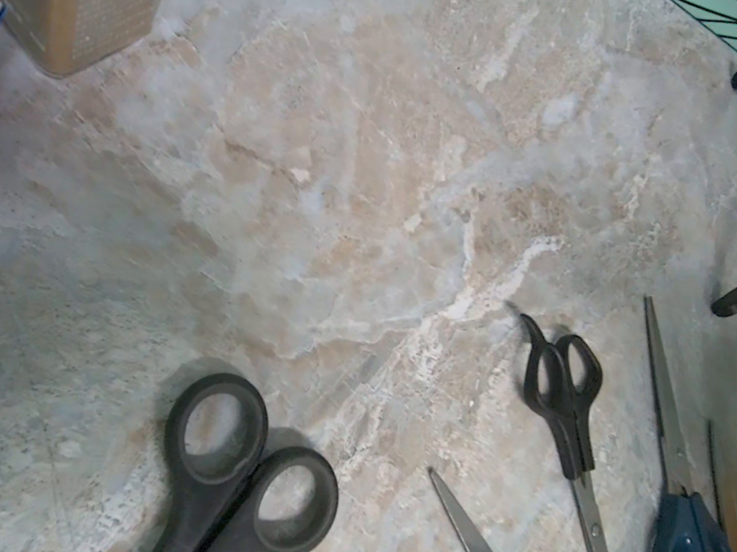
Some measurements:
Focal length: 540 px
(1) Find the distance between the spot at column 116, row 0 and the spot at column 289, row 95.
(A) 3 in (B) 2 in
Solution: (A) 3 in
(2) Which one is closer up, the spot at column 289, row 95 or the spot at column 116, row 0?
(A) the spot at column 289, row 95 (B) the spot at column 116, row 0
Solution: (B) the spot at column 116, row 0
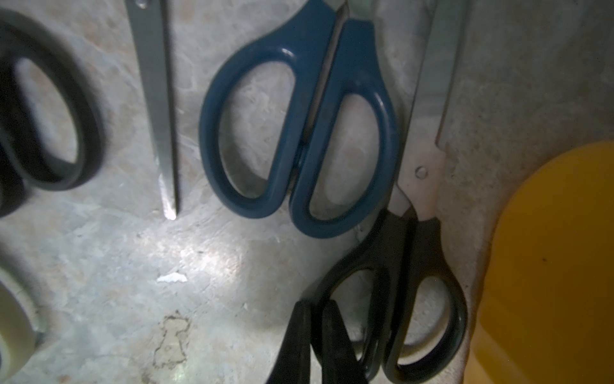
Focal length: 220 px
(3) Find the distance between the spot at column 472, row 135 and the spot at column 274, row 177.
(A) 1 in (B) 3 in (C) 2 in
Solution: (B) 3 in
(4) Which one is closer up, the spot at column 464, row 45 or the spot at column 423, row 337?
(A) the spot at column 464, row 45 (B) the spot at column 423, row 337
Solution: (A) the spot at column 464, row 45
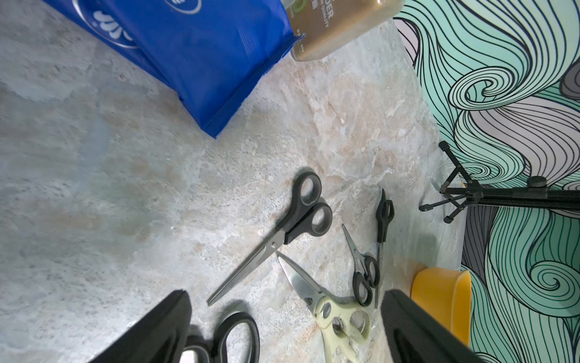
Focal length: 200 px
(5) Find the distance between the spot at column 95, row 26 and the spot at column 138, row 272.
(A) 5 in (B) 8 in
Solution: (A) 5 in
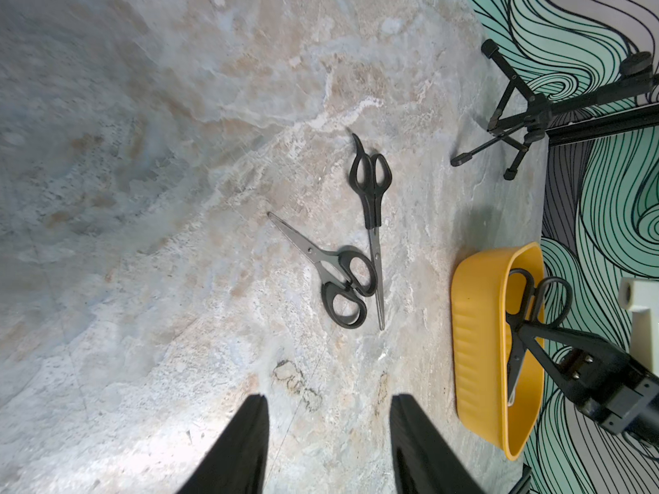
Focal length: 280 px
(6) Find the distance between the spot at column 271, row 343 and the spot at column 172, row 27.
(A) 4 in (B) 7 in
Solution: (B) 7 in
